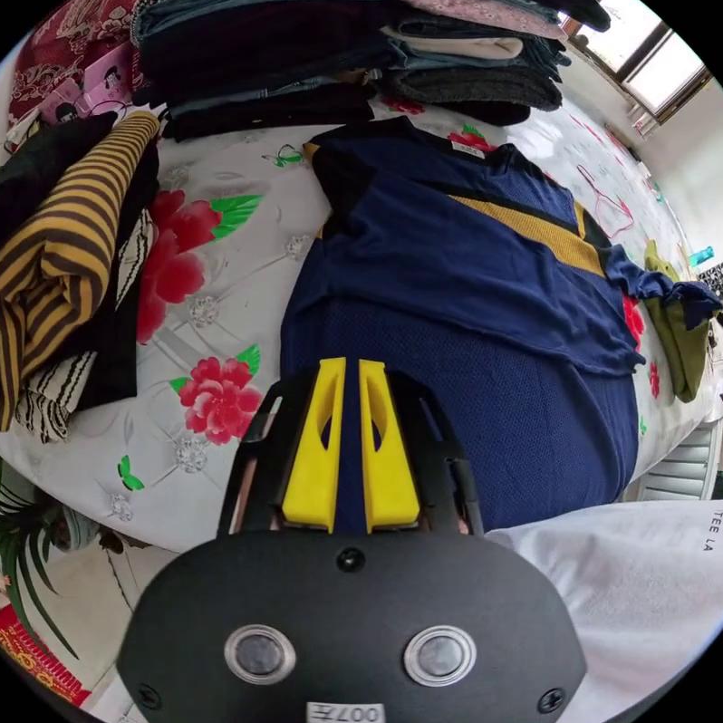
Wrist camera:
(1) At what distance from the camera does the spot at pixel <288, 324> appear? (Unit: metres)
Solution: About 0.214 m.
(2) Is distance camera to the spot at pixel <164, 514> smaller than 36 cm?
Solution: Yes.
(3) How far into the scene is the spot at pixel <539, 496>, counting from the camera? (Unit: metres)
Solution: I'd estimate 0.226 m.
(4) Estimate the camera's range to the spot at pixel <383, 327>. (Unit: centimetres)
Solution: I'd estimate 23.5 cm.
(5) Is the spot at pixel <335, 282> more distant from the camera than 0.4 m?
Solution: No.
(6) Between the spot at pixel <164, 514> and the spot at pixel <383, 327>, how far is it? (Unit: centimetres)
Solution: approx 28.2 cm
